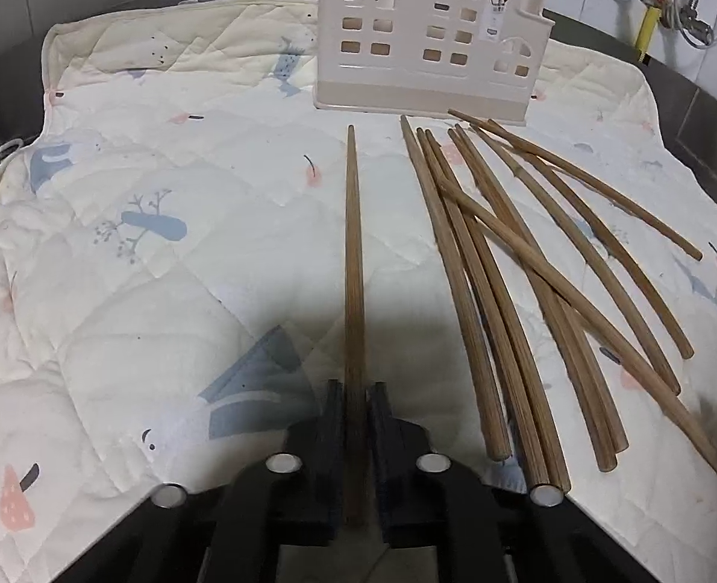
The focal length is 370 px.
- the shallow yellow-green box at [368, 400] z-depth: not in this picture
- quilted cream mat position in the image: [123, 264]
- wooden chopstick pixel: [353, 251]
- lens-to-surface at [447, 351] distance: 13.8 cm
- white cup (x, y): not in this picture
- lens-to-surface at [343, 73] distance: 24.7 cm
